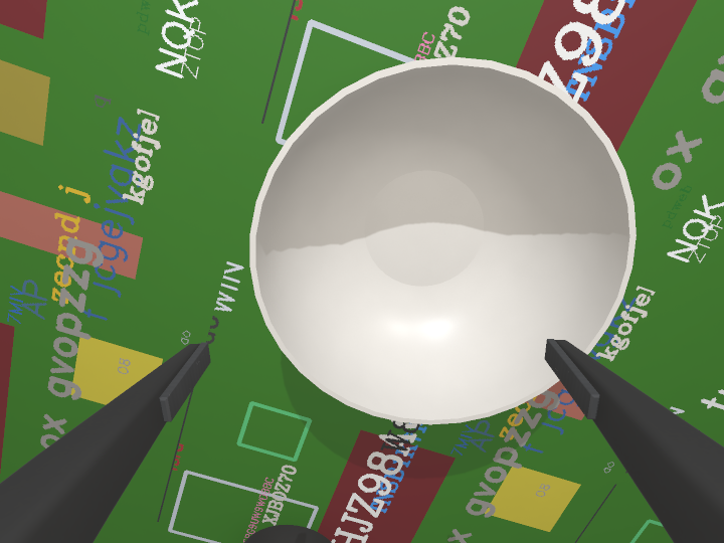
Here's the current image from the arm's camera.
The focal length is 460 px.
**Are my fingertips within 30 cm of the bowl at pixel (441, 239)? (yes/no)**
Yes.

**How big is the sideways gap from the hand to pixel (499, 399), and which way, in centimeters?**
7.2 right

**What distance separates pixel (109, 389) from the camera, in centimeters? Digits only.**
34.0

